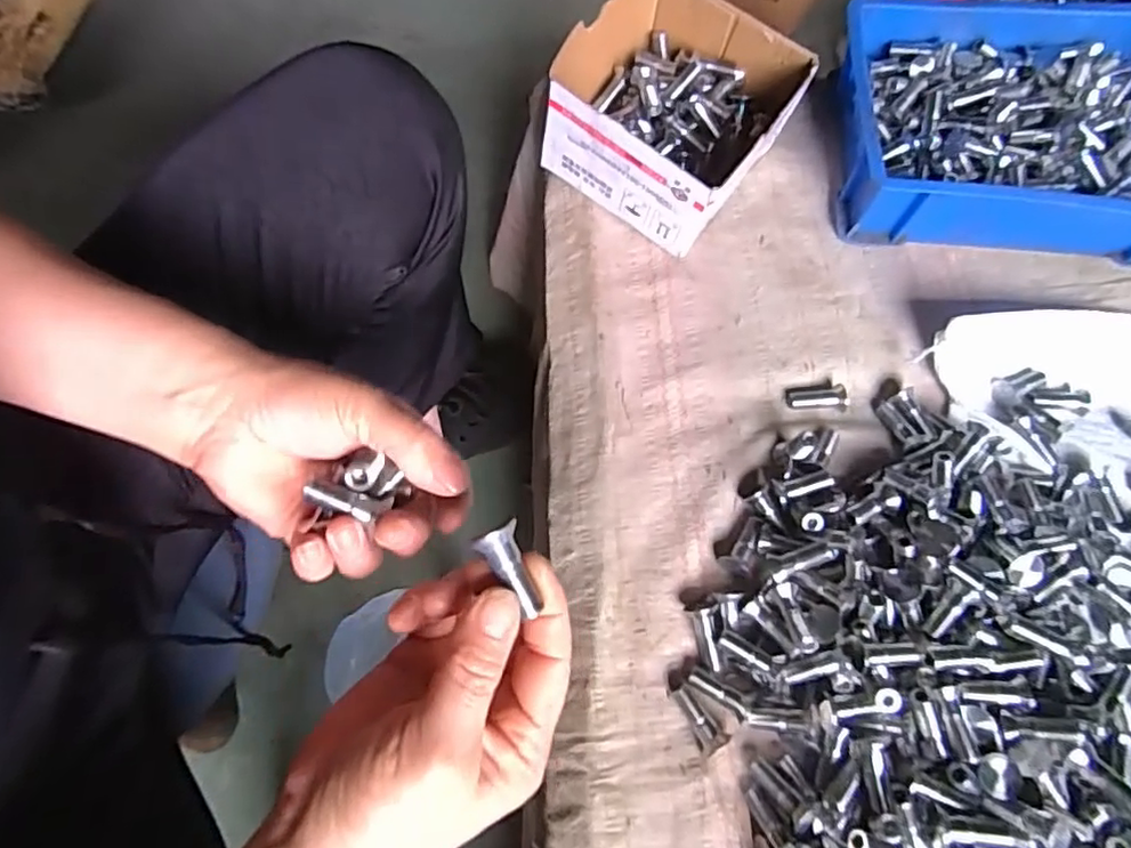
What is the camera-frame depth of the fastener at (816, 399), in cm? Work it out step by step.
Edge pixels: (782, 397), (848, 398)
Real size across the view ~ 4.3 cm
Size in the image = sqrt((848 - 782)**2 + (398 - 397)**2) = 66 px
Focal length ~ 700 px
Depth = focal length * real size / size in the image = 700 * 4.3 / 66 = 45.6 cm
